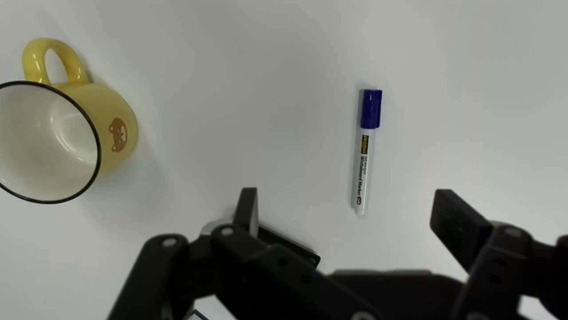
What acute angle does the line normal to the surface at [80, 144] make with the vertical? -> 11 degrees.
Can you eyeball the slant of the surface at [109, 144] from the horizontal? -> 83 degrees.
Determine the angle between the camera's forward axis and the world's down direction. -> 17 degrees.
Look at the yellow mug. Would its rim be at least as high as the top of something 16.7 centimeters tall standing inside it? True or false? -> False.
